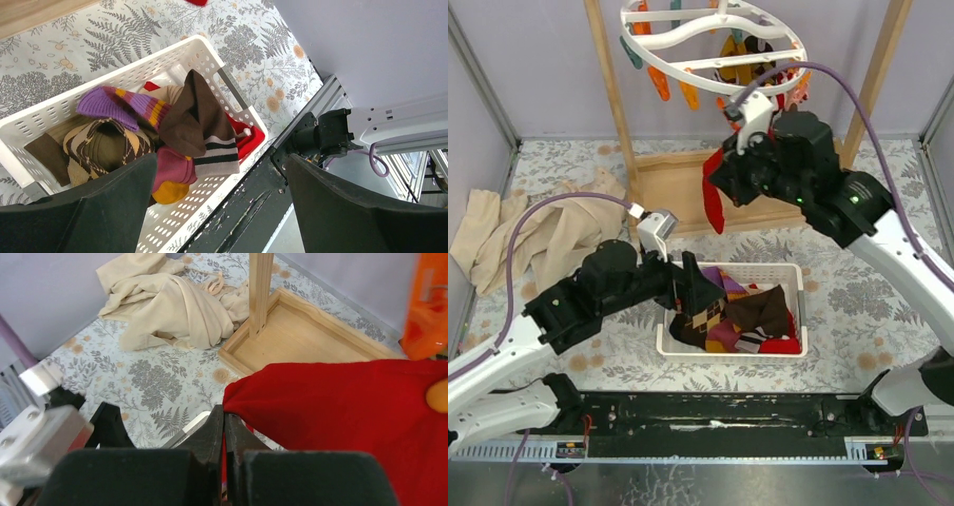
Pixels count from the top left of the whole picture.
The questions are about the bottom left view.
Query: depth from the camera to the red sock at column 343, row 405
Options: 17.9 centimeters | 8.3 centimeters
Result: 17.9 centimeters
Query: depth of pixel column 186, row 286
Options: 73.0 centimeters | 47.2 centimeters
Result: 47.2 centimeters
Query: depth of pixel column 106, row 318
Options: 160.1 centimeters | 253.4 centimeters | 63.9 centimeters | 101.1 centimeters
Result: 63.9 centimeters
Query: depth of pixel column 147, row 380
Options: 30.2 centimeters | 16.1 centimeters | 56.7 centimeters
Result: 56.7 centimeters
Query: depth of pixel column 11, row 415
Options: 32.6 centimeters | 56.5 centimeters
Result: 56.5 centimeters
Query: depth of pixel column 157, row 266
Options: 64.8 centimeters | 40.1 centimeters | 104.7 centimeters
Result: 64.8 centimeters
